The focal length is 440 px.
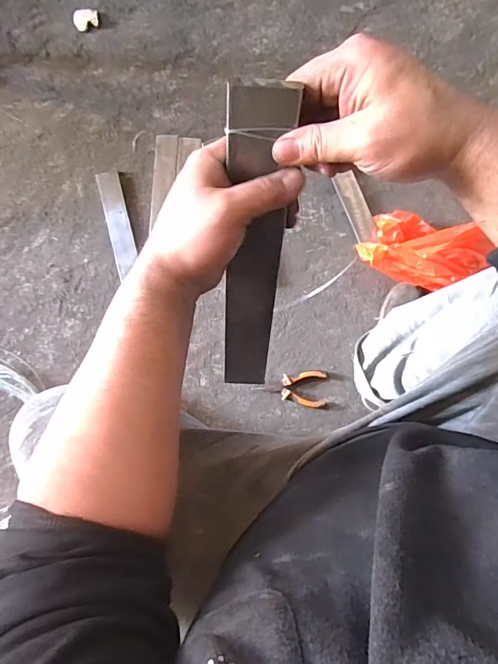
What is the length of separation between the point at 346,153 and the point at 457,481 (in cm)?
23.7

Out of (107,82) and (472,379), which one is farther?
(107,82)

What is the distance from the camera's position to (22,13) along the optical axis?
3.293 feet

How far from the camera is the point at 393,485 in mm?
294

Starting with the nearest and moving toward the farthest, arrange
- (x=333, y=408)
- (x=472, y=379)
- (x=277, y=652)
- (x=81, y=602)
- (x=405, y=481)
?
(x=277, y=652) < (x=81, y=602) < (x=405, y=481) < (x=472, y=379) < (x=333, y=408)

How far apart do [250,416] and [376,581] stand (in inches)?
26.92

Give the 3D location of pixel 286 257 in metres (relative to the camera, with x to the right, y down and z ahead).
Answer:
(0.082, -0.161, 0.961)

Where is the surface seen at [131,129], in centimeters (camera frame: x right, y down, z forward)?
(-25.5, -44.0, 96.4)

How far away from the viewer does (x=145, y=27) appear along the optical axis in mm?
1007

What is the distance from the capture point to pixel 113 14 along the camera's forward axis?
3.295 feet

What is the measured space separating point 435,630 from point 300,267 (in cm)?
80.5

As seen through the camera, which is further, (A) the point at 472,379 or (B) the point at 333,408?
(B) the point at 333,408

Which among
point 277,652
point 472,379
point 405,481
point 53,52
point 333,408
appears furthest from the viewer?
point 53,52

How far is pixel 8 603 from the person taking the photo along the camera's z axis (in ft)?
0.831

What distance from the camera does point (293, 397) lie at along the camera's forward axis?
2.953ft

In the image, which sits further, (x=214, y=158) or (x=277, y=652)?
(x=214, y=158)

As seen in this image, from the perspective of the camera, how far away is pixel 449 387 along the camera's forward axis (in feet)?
1.528

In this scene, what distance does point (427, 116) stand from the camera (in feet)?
0.906

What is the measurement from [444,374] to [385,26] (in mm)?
946

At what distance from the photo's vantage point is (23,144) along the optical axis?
3.142 feet

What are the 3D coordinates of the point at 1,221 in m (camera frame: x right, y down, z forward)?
(-0.525, -0.233, 0.940)

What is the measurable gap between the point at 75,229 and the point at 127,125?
0.839 ft

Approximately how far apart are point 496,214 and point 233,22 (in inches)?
38.07
